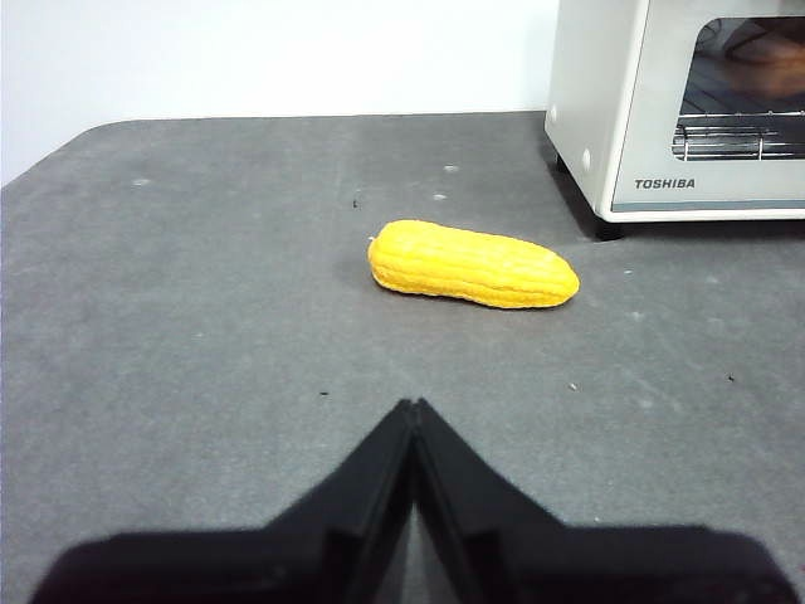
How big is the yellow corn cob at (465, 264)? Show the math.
Real size ≈ 13.4 cm
Edges: (369, 249), (579, 283)
Size in the image = √((579 - 369)² + (283 - 249)²) = 213 px
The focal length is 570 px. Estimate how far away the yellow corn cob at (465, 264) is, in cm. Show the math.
Distance from the camera = focal length × real size / size in the image = 570 × 13.4 / 213 = 35.9 cm
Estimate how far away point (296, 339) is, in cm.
34.4
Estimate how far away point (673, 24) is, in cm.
34.0
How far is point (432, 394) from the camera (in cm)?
30.2
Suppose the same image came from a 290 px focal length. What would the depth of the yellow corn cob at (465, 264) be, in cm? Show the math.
Distance from the camera = focal length × real size / size in the image = 290 × 13.4 / 213 = 18.2 cm
